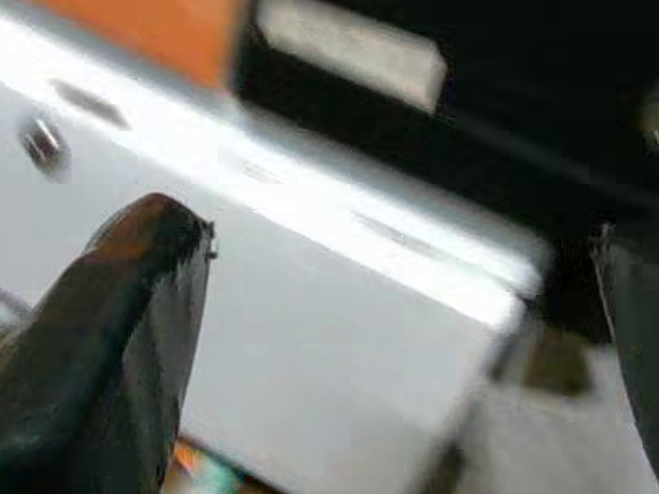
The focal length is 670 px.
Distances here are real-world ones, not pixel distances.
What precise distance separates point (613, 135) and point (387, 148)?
3.20 inches

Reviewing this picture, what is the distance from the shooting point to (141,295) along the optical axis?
0.070m

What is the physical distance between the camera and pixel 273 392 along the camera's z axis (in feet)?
1.049

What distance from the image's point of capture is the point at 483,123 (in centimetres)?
23.3

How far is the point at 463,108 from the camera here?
23.3cm

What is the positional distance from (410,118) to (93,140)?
136 mm

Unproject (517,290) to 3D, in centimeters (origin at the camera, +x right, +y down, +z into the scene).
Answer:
(7.5, 1.7, 26.6)

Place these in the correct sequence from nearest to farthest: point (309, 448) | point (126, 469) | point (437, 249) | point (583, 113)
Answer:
point (126, 469) → point (583, 113) → point (437, 249) → point (309, 448)

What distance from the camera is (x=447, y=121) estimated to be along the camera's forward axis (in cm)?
23.8

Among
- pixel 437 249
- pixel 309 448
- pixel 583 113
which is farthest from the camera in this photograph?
pixel 309 448

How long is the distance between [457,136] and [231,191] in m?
0.094

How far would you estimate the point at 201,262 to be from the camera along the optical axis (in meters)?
0.095

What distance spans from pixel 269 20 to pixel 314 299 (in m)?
0.113

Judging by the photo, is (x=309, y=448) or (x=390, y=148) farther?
(x=309, y=448)

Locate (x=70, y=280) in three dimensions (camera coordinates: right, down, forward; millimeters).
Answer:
(-27, 4, 72)

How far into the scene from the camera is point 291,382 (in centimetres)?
31.2

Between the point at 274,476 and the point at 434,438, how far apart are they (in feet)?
0.320

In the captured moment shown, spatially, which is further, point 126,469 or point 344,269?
point 344,269

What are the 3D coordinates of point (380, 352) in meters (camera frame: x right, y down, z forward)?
(0.022, 0.044, 0.283)

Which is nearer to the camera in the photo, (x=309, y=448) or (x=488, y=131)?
(x=488, y=131)

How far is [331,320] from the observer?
0.285 m

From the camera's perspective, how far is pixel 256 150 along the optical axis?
28.2cm

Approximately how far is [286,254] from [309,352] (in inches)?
1.94
